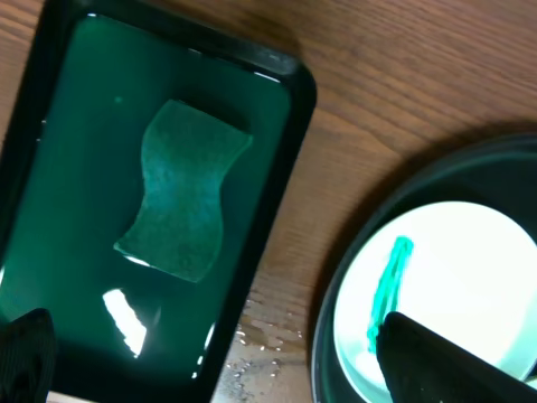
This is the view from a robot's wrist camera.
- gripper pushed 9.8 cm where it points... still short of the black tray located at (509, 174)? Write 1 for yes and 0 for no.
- 1
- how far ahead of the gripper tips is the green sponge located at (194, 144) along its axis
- approx. 17.5 cm
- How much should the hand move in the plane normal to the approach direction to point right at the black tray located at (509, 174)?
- right by 24.6 cm; down by 4.0 cm
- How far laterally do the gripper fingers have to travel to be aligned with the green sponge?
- left by 1.6 cm
